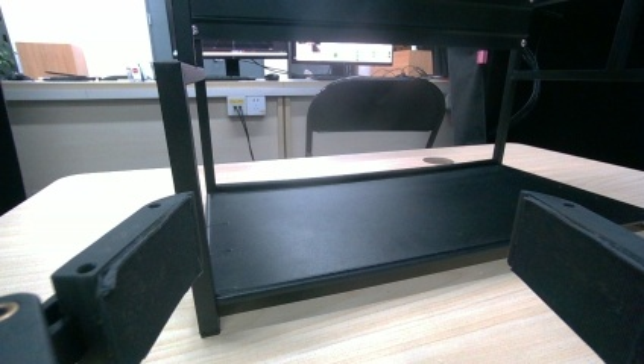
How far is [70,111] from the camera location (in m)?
1.283

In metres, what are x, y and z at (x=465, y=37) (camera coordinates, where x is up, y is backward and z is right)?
(0.159, -0.358, 0.156)

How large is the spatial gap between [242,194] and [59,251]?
0.163m

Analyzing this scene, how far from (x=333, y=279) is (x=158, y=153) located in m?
1.431

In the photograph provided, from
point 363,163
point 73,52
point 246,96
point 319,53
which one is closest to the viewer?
point 363,163

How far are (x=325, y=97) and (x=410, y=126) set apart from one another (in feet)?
1.002

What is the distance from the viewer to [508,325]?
0.192 meters

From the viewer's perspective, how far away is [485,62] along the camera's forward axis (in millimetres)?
1444

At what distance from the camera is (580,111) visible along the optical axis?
1264 millimetres

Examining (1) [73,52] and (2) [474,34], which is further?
(1) [73,52]

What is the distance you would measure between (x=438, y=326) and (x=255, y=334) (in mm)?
105

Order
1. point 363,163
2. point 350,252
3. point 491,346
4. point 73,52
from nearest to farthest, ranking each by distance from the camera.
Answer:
point 491,346, point 350,252, point 363,163, point 73,52

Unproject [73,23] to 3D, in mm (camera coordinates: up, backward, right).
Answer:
(1392, -2861, -2167)

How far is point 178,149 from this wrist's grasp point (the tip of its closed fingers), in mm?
84

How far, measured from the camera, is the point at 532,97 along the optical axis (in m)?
1.391

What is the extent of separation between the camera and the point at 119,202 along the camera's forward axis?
1.211 ft

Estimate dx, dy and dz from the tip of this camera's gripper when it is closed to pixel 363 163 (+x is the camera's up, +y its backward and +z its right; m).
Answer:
(0.038, -0.396, 0.055)

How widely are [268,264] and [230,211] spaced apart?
4.05 inches

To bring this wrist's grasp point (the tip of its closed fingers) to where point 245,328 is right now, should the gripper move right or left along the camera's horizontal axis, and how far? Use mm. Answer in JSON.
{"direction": "left", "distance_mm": 54}

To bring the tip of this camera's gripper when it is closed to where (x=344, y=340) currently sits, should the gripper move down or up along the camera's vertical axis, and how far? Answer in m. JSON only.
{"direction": "down", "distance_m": 0.080}

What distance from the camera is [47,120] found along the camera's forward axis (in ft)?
4.153

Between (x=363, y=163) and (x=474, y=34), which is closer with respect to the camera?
(x=474, y=34)

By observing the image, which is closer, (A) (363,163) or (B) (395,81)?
(A) (363,163)

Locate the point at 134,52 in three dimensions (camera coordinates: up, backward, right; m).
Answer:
(1.206, -3.027, -1.731)

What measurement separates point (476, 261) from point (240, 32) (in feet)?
0.926

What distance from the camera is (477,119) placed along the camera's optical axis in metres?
1.529

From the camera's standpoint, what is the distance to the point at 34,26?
110.75 inches
